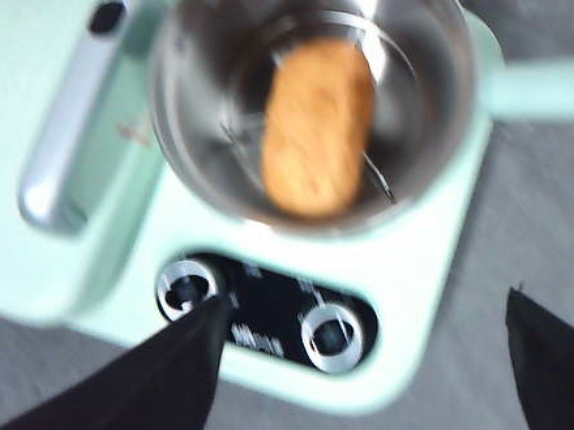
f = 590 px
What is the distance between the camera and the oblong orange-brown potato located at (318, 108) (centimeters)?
27.3 centimeters
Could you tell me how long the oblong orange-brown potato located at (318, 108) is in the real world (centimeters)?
8.8 centimeters
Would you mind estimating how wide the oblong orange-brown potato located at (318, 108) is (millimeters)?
48 millimeters
